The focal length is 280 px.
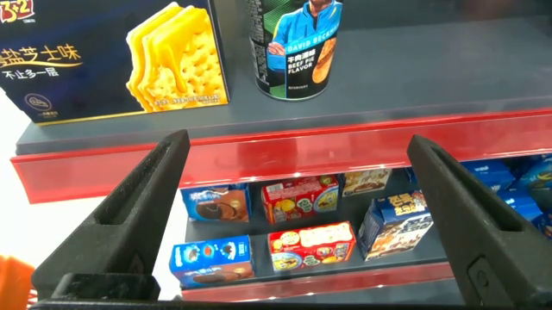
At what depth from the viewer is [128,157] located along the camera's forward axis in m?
0.22

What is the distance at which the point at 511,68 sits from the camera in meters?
0.26

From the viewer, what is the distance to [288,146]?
0.728 feet

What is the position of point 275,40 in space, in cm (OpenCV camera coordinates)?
(0.0, -8.2, 19.6)

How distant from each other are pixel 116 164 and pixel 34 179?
6.5 centimetres

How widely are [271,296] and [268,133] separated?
0.41 m

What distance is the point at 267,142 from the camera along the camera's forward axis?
0.22 meters

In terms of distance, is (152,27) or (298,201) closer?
(152,27)

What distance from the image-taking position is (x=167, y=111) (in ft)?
0.76

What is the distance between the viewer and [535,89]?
23.6cm

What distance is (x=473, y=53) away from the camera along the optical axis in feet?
0.90

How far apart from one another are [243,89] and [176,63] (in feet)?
0.20

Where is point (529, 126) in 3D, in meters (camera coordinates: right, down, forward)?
(0.207, -0.027, 0.227)

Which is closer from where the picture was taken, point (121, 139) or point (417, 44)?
point (121, 139)

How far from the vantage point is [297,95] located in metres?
0.23

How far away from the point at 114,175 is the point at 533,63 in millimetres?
386

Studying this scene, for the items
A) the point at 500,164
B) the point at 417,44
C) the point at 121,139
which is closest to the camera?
the point at 121,139

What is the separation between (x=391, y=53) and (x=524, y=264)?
0.25m

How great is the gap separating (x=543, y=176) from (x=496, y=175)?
0.536 feet

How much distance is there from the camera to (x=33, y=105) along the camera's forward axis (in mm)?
212

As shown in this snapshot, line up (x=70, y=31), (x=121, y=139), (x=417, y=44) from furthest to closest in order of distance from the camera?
(x=417, y=44), (x=121, y=139), (x=70, y=31)

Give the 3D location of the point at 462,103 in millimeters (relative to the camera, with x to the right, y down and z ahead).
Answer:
(152, -45, 227)
